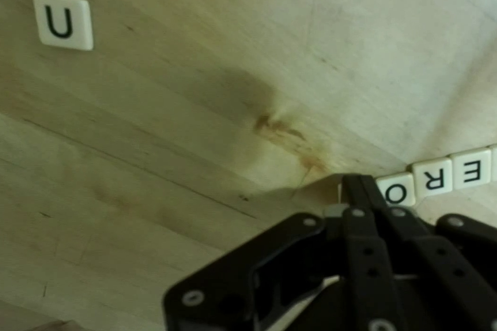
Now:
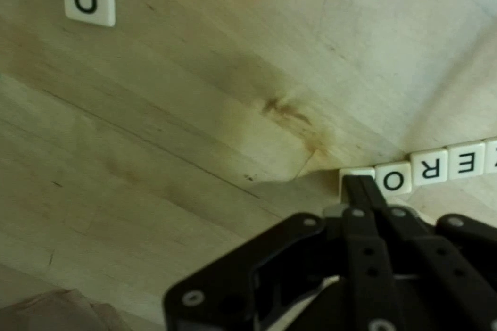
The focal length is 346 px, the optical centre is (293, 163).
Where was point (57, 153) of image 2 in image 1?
[43, 183]
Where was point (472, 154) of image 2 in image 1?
[477, 162]
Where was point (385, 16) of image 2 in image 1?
[377, 23]
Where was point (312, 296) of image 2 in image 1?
on the gripper
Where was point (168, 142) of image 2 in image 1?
[157, 166]
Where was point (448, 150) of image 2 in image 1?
[452, 159]
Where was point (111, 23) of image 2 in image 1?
[89, 47]
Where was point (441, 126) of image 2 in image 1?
[443, 134]
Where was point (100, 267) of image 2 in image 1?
[95, 297]
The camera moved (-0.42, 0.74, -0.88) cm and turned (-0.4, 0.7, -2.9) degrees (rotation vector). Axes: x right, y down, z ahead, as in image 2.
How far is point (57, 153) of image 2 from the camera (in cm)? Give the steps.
Same point in image 1: (43, 183)
Lens distortion: small
Corrected for the turn = (43, 183) rotated by (0.4, -0.7, 2.9) degrees = (36, 168)
Disparity in x = 36 - 57 = -21 px
Pixels from centre = 36 - 293 = -257 px
Depth = (focal length × move right - pixels from centre × move ahead) / disparity = (346 × (-0.42) - (-257) × (-0.88)) / (-21) = (-145.32 - 226.16) / (-21) = -371.48 / (-21) = 17.7 cm
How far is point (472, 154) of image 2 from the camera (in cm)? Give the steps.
Same point in image 1: (477, 162)
Lens distortion: small
Corrected for the turn = (477, 162) rotated by (0.4, -0.7, 2.9) degrees = (471, 169)
Disparity in y = 169 - 154 = 15 px
Pixels from centre = 169 - 163 = 6 px
Depth = (focal length × move down - pixels from centre × move ahead) / disparity = (346 × 0.74 - 6 × (-0.88)) / 15 = (256.04 - (-5.28)) / 15 = 261.32 / 15 = 17.4 cm
